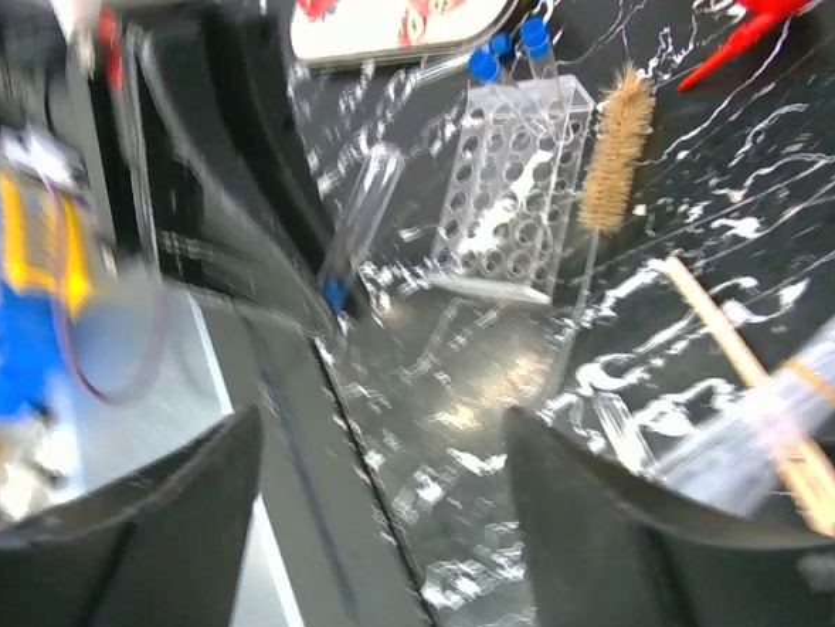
Question: In this photo, is the small brush located at (624, 128) on the right or the left side of the gripper?
a) right
b) left
Answer: a

Question: The small brush located at (624, 128) doesn't move. Which way, right or left, does the wooden stick located at (805, 471) need to travel in the image to reach it?
a) right
b) left
Answer: b

Question: With the small brush located at (624, 128) as the fixed target, is the wooden stick located at (805, 471) moved down or up in the image?
a) up
b) down
Answer: a

